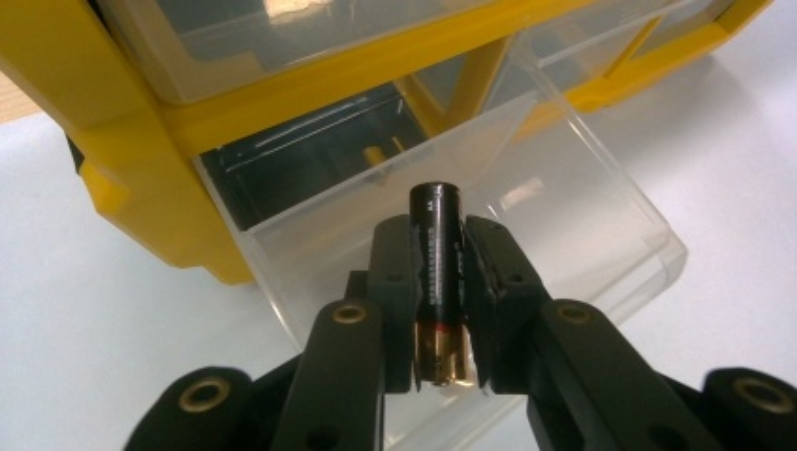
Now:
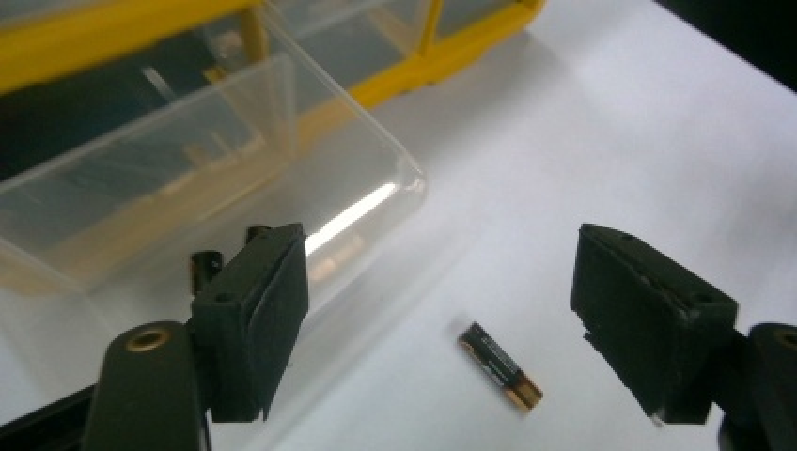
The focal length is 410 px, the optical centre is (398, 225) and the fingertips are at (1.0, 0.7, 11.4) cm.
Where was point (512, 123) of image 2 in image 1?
[685, 159]
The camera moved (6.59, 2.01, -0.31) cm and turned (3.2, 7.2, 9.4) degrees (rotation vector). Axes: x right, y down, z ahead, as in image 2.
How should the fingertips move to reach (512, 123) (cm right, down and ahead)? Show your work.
In image 1: (685, 159)
Lens distortion: small
Without the rotation = (685, 159) rotated by (-3.2, -7.2, -9.4) degrees = (601, 148)
Disparity in x = 601 - 512 = 89 px
Pixels from centre = 601 - 398 = 203 px
Depth = (focal length · move right - pixels from centre · move ahead) / disparity = (410 · 6.59 - 203 · (-0.31)) / 89 = (2701.9 - (-62.93)) / 89 = 2764.83 / 89 = 31.1 cm
Right of the camera = (x - centre x) · depth / focal length = (512 - 398) · 31.1 / 410 = 8.6 cm
Down from the camera = (y - centre y) · depth / focal length = (123 - 225) · 31.1 / 410 = -7.7 cm
Offset = (right, down, depth) - fingertips = (8.6, -7.7, 31.1) - (1.0, 0.7, 11.4) = (7.6, -8.4, 19.7) cm
Is that point where the fingertips would close? no
